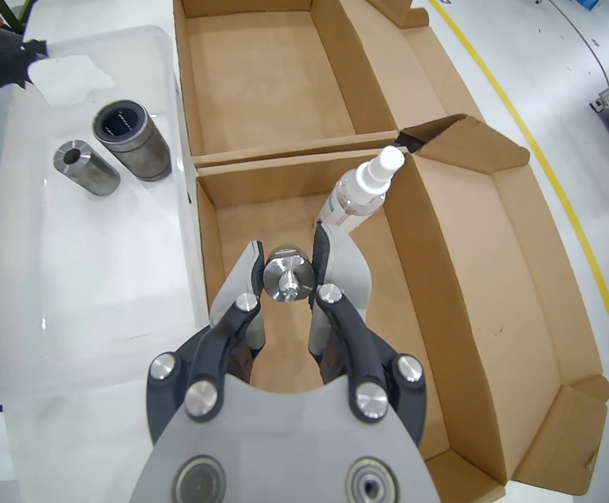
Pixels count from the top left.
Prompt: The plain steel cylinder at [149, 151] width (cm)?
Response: 5.0

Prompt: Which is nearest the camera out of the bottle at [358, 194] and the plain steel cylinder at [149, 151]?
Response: bottle

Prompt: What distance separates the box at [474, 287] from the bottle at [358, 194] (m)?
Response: 0.156

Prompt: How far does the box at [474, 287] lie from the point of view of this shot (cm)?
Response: 21.2

